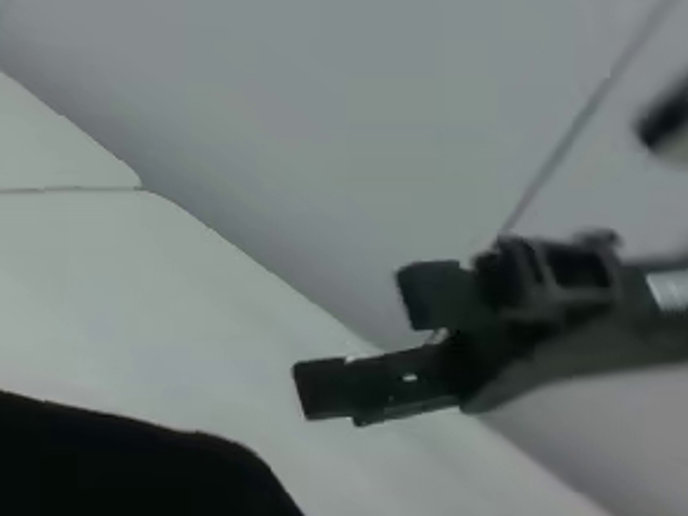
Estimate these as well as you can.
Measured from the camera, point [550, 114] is 87.4cm away.
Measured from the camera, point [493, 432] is 89.1cm away.
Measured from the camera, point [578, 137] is 87.4cm away.
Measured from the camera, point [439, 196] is 89.8cm away.
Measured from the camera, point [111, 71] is 94.3cm away.
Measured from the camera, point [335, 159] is 91.1cm away.
